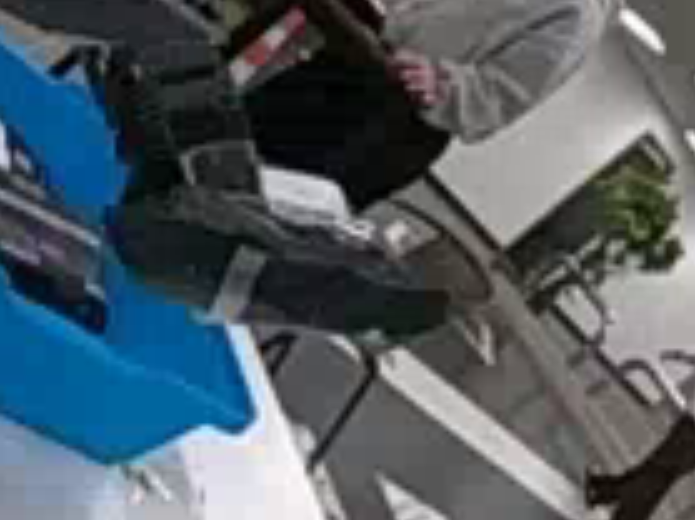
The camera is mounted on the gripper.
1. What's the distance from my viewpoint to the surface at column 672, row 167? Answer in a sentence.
From where the picture was taken, the surface at column 672, row 167 is about 634.6 cm away.
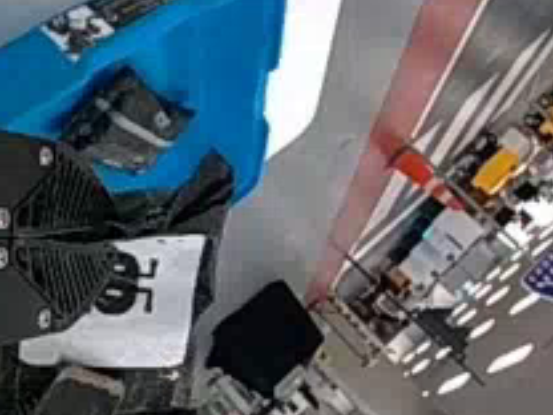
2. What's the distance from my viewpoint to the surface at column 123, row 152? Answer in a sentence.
From where the picture was taken, the surface at column 123, row 152 is about 50.0 cm away.
